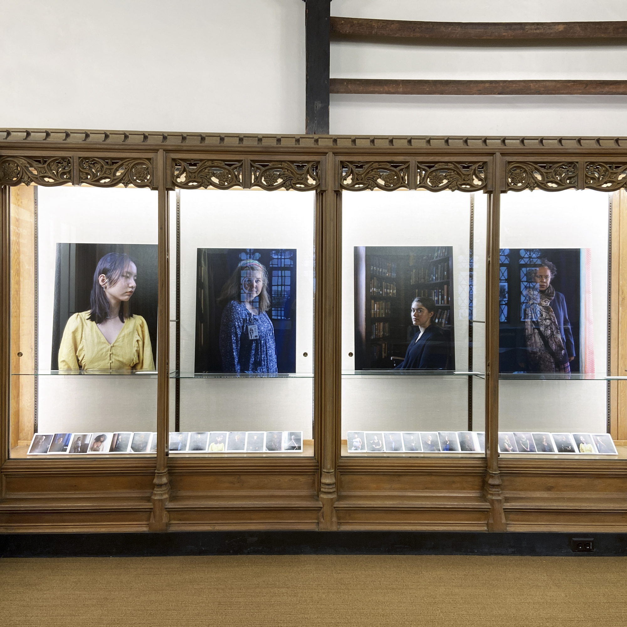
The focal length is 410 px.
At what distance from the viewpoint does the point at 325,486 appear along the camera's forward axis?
8.11 feet

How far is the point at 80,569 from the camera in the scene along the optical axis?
233 centimetres

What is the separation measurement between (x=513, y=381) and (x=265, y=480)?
1.70 meters

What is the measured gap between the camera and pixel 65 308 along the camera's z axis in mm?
2562

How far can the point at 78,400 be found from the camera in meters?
2.63

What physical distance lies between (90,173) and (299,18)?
189cm

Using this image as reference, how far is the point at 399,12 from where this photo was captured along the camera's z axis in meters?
3.01

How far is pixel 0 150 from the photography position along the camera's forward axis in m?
2.36

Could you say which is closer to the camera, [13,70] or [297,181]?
[297,181]

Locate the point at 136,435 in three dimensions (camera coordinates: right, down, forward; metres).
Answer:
(-1.12, 0.78, 2.62)

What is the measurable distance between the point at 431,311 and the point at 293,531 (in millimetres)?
1585

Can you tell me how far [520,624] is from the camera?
1.97 metres

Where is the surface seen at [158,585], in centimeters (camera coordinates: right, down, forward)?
(-83, 145, 220)

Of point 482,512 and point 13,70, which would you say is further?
point 13,70

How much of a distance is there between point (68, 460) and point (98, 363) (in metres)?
0.61

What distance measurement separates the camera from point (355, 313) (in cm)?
260

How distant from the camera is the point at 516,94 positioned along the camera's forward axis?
305 centimetres

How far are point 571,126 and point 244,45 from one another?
2500 millimetres

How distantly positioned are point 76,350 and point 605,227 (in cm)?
347

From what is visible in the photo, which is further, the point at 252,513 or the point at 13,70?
the point at 13,70

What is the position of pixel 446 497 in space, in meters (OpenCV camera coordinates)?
(0.81, 1.13, 2.53)
